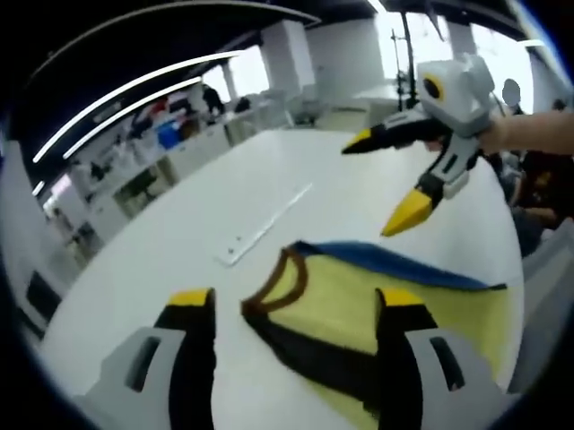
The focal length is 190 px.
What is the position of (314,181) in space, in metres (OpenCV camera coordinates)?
(0.057, -0.076, 0.512)

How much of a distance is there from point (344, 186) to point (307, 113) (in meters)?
3.27

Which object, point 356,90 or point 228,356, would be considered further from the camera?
point 356,90

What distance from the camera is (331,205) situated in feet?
1.38

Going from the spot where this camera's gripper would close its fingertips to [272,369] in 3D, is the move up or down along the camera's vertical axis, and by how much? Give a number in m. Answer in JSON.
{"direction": "down", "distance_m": 0.160}

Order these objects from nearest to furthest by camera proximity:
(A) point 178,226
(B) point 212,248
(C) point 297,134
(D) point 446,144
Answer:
(D) point 446,144
(B) point 212,248
(A) point 178,226
(C) point 297,134

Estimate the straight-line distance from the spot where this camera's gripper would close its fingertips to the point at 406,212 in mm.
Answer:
104

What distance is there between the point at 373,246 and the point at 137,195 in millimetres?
3111

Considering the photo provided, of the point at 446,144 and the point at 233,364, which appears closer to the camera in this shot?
the point at 446,144

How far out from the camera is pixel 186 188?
676 mm

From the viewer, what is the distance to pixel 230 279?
31.7 cm

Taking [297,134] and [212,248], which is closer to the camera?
[212,248]

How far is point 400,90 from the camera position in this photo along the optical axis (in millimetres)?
1168

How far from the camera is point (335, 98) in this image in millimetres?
4218

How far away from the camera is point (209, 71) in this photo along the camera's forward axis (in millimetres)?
4481

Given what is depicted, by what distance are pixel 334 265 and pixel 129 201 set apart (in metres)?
3.09

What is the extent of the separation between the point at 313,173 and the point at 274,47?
14.200 ft

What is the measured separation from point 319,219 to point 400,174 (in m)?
0.27

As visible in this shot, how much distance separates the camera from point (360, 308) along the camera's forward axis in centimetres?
22.6

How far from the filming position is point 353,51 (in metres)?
3.15

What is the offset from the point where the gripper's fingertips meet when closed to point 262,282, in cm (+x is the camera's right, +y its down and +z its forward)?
(-4.9, 7.2, 17.7)

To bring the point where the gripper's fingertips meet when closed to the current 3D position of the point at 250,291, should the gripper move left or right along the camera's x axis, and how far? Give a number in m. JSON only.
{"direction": "left", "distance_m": 0.068}

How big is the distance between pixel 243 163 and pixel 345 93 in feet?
14.83

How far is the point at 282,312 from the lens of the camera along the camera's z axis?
0.805 ft

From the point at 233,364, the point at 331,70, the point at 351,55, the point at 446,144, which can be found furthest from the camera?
the point at 331,70

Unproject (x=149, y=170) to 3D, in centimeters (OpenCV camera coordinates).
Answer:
(-223.4, -60.2, 230.1)

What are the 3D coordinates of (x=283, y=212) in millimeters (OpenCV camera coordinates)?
(-21, 8, 434)
